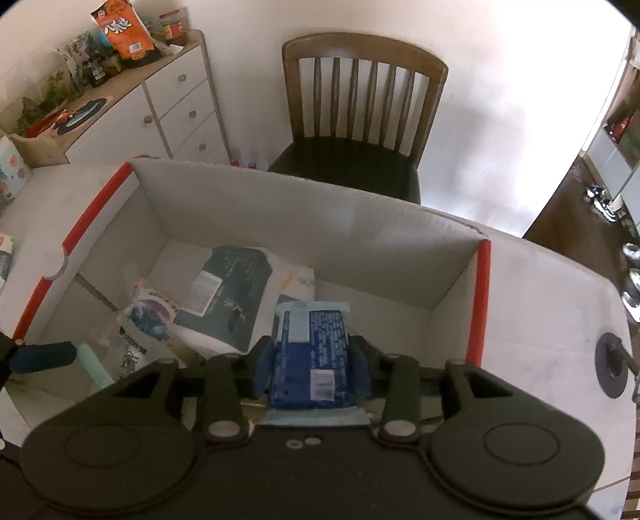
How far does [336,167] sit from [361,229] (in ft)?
2.162

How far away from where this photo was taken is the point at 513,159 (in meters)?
0.759

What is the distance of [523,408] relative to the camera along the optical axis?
0.185 feet

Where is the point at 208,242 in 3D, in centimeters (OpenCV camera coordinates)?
(-10.6, -3.4, 25.1)

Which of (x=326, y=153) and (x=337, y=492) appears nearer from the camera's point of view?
(x=337, y=492)

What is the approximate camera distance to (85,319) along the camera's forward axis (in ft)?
0.573

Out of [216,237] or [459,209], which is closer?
[216,237]

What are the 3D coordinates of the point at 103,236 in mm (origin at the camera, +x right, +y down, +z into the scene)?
(-171, -34, 179)

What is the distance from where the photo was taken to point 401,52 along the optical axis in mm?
566

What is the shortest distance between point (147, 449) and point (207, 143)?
1.046 metres

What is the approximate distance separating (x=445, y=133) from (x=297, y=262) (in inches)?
31.48

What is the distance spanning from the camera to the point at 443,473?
0.042 metres

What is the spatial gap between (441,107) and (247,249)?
31.21 inches

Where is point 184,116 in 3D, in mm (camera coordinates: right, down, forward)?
(-414, -483, 699)

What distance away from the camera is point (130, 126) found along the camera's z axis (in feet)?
1.677

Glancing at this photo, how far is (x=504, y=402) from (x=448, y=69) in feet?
2.573

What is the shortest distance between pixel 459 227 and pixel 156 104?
77.9 centimetres

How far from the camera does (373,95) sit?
70.2 centimetres

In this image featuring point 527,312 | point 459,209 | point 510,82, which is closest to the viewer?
point 527,312

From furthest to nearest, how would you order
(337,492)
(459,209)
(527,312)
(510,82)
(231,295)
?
(459,209)
(510,82)
(527,312)
(231,295)
(337,492)

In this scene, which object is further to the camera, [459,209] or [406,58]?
[459,209]

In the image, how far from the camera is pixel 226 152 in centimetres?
102.8

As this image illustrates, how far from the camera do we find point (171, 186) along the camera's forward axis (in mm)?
198
